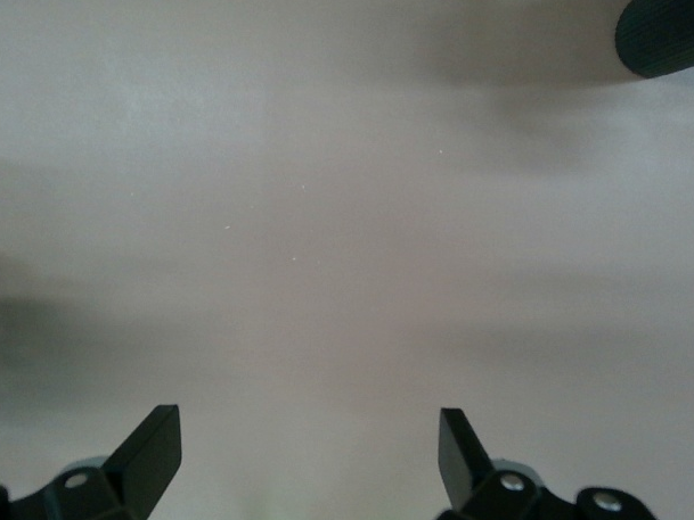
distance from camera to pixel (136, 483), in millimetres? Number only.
118
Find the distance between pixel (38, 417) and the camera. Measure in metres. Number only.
0.645
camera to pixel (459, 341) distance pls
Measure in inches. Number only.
23.3
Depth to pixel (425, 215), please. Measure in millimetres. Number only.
558
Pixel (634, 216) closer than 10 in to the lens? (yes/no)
No.
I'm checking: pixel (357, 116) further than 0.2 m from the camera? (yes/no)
Yes.
